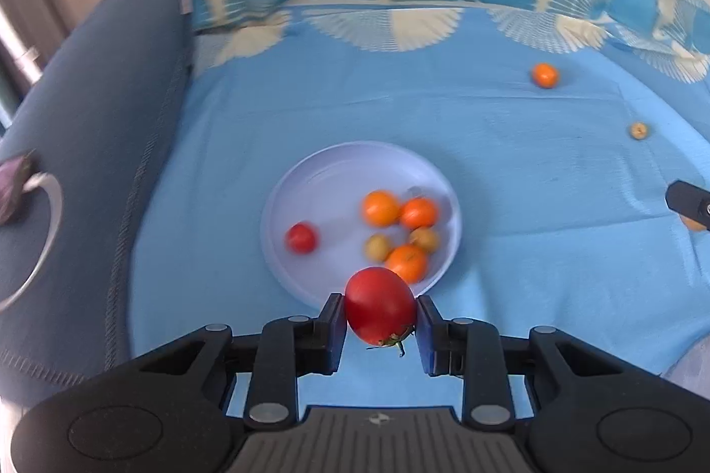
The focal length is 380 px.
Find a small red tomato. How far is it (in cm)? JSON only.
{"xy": [302, 237], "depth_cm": 35.9}
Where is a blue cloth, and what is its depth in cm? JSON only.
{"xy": [545, 188], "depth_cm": 41.7}
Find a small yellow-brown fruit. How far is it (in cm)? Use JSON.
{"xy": [637, 130], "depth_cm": 45.1}
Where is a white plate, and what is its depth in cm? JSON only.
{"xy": [312, 183], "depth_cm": 40.7}
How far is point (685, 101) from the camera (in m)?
0.509
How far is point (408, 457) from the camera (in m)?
0.051
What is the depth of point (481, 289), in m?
0.355
